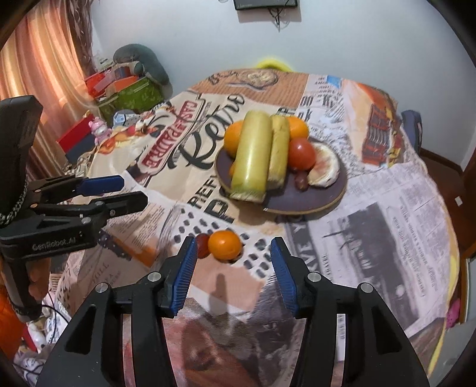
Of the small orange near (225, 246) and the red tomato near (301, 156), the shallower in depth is the small orange.
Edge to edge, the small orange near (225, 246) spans 0.033 metres.
